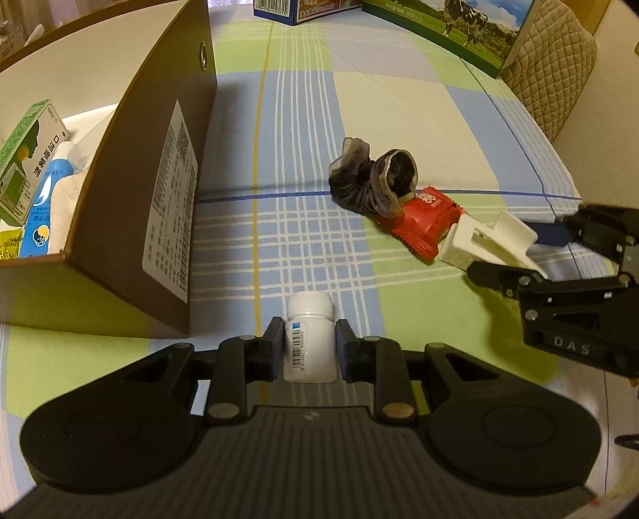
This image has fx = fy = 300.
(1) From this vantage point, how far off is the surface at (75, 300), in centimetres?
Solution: ~8.5 centimetres
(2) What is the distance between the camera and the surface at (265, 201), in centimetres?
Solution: ~20.9 centimetres
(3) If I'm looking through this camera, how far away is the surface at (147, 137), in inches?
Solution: ~4.2 inches
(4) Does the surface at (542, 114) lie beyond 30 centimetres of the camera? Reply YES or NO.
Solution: YES
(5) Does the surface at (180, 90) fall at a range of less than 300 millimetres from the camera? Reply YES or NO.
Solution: YES
